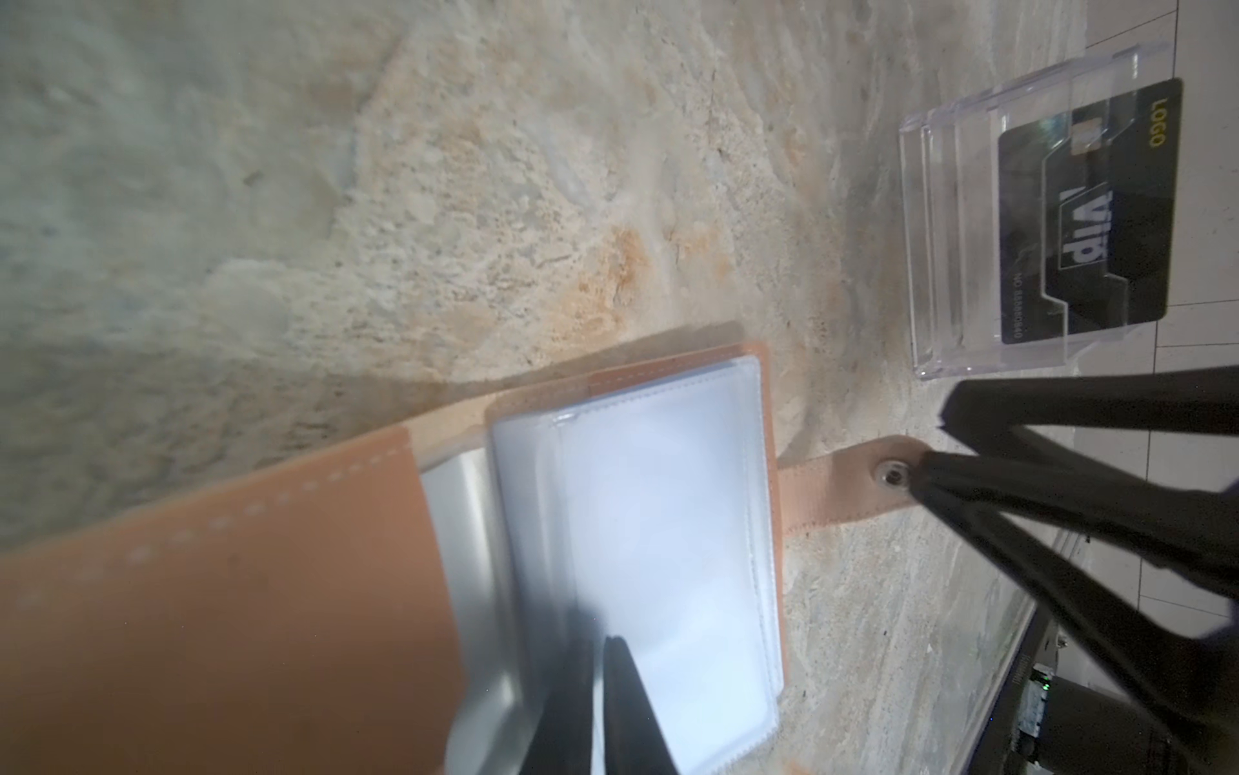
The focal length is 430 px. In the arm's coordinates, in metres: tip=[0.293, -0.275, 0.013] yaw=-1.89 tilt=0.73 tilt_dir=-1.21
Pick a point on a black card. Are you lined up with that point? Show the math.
Black card: at (1099, 221)
Going straight down, the gripper lands at: (580, 645)
Gap right in the image ≈ 0.211 m
Gap up in the image ≈ 0.118 m
Image right, in the arm's axes = (cos(yaw), sin(yaw)) = (cos(-1.89), sin(-1.89)) = (-0.314, -0.949)
Image up, in the arm's axes = (-sin(yaw), cos(yaw)) = (0.949, -0.314)
Move = gap right × image right + gap up × image up = 0.211 × (-0.314, -0.949) + 0.118 × (0.949, -0.314) = (0.046, -0.237) m
Goal = tip + move = (0.293, -0.275) + (0.046, -0.237) = (0.339, -0.512) m
Distance to move = √(0.046² + (-0.237)²) = 0.241 m
Lined up (within 0.02 m)? 0.241 ≥ 0.02, so no
